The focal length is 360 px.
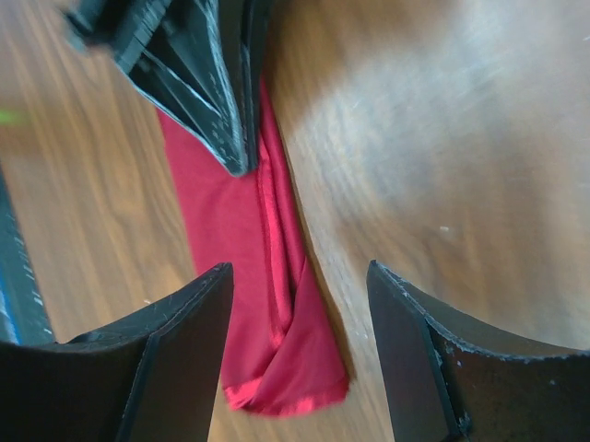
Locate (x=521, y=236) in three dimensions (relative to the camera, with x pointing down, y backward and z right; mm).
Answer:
(4, -157, 96)

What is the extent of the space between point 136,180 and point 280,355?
16.9 centimetres

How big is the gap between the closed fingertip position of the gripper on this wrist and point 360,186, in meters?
0.064

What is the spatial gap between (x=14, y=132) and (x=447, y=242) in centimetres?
40.1

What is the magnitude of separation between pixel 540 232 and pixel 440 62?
0.087 meters

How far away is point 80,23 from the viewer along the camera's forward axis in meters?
0.154

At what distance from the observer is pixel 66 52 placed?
29.2 centimetres

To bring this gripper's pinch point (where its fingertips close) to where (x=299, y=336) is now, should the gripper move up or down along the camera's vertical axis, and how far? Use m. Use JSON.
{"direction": "down", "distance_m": 0.042}

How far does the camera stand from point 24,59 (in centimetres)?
32.2

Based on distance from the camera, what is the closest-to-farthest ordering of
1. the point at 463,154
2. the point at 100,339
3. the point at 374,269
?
1. the point at 100,339
2. the point at 374,269
3. the point at 463,154

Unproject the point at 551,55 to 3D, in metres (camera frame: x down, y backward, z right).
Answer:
(-0.069, -0.144, 0.100)

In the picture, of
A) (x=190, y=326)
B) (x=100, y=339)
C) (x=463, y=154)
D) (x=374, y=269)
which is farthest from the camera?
(x=463, y=154)

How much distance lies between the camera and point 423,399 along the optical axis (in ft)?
0.268

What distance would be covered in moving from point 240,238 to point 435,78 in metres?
0.138

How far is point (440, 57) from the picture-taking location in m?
0.163

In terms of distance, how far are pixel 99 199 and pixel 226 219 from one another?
13.8 centimetres

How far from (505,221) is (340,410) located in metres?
0.139

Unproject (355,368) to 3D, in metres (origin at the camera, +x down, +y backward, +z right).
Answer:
(0.080, -0.203, 0.030)

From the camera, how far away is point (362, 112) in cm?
18.3

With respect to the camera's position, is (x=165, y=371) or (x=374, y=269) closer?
(x=165, y=371)

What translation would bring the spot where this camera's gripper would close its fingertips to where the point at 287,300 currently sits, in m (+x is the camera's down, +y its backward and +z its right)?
(0.023, -0.054, -0.007)

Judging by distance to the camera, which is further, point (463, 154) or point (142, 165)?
point (142, 165)

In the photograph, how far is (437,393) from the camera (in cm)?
7.3

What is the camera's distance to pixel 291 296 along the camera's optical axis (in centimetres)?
20.5

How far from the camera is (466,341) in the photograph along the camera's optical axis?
0.228ft

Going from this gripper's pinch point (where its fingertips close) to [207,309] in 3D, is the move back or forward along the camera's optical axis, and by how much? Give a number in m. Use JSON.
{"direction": "back", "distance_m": 0.039}

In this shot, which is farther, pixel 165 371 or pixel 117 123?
pixel 117 123
